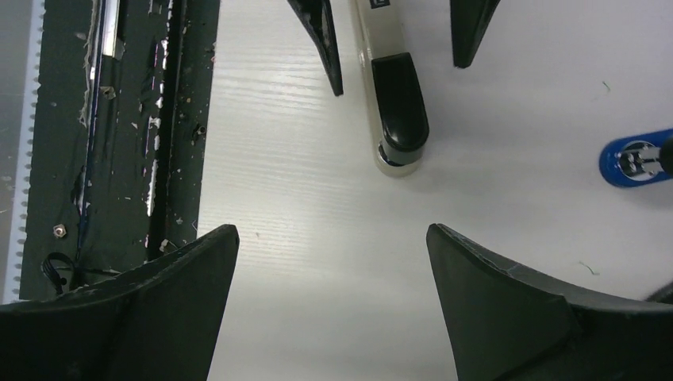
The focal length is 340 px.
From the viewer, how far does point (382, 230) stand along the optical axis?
0.270 m

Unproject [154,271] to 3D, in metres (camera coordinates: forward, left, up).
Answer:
(0.092, 0.049, -0.022)

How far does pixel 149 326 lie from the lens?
80 mm

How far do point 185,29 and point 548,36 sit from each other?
29.3 centimetres

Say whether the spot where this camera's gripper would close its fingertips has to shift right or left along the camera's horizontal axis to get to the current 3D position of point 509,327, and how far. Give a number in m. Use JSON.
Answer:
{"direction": "right", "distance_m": 0.043}

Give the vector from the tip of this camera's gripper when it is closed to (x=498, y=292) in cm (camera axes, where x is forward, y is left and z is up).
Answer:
(-6.4, -4.3, -0.9)

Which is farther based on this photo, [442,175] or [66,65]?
[66,65]

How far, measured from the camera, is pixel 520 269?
0.094m

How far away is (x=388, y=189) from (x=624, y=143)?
0.173m

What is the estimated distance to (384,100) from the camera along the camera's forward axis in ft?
0.678

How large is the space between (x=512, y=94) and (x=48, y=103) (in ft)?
1.260

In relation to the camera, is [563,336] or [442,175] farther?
[442,175]

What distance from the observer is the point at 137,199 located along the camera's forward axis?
0.288 m

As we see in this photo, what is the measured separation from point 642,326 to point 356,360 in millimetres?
253

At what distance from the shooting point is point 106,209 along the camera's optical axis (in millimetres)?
290

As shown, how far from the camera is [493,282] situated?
0.288ft

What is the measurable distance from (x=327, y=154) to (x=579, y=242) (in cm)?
20.2

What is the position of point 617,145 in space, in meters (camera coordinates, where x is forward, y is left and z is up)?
(0.248, -0.207, 0.034)

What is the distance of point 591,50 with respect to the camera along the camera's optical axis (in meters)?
0.255

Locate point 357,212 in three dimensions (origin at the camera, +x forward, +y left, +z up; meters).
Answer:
(0.272, -0.018, -0.016)

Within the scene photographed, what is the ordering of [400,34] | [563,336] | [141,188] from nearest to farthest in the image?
[563,336]
[400,34]
[141,188]

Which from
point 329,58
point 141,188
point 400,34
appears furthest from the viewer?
point 141,188

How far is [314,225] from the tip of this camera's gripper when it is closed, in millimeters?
127

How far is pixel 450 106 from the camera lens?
265 millimetres

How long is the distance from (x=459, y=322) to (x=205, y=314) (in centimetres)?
8.4

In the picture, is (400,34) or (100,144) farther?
(100,144)

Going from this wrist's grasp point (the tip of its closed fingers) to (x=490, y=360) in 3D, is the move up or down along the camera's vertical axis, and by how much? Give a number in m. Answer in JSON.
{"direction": "down", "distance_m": 0.028}
